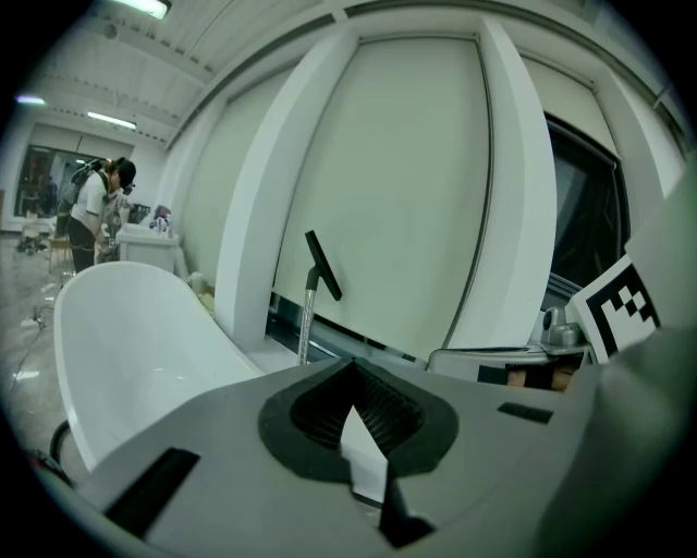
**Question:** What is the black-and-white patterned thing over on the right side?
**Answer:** A square marker like a QR tag

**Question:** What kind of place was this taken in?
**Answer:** A bright indoor room, like a workshop or lab

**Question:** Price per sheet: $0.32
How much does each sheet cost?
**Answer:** Each sheet costs $0.32.

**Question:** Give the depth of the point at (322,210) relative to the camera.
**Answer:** 25.6 inches.

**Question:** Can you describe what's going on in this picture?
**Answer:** A fisheye view shows a bright indoor room with tall pale panels between white columns and a shiny floor. A white tub-like basin and a metal pole with a flat black head stand beyond a grey gripper-like device in the foreground. On the left, a person in a white top with a backpack leans over a white counter.

